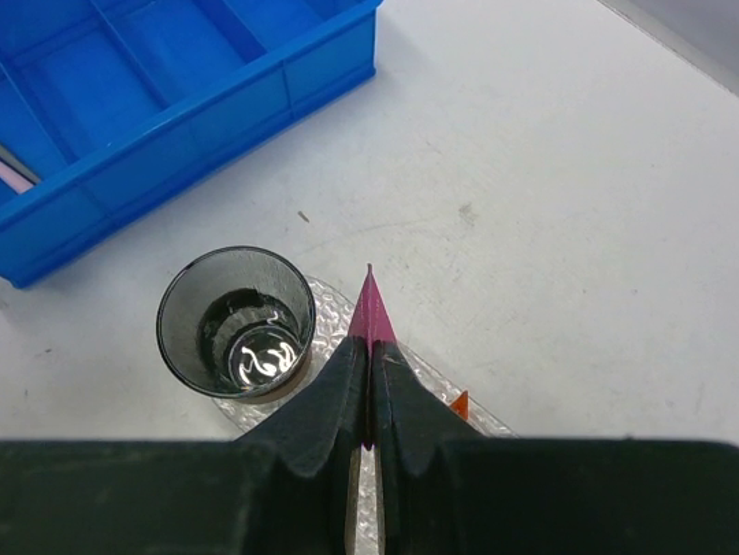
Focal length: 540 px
please estimate depth for point (515, 13)
(Unit: inches) Tell me briefly. 19.7 in or so.
How much distance lies between point (44, 284) and point (546, 167), point to point in inches? Tell me briefly. That's roughly 15.9 in.
Not the pixel distance, the real one: how far is point (149, 215) from point (70, 7) in inches? Tell me briefly. Roughly 7.6 in.
Give me the range from the camera to point (71, 335). (Unit: inches) Tell me briefly. About 15.4 in from the camera.
Estimate how far from the lens point (149, 215) is. (Unit: inches) Tell me briefly. The camera is 16.7 in from point (149, 215).
Using depth, how far is point (515, 13) from point (459, 288) in inches? Tell me briefly. About 11.1 in.
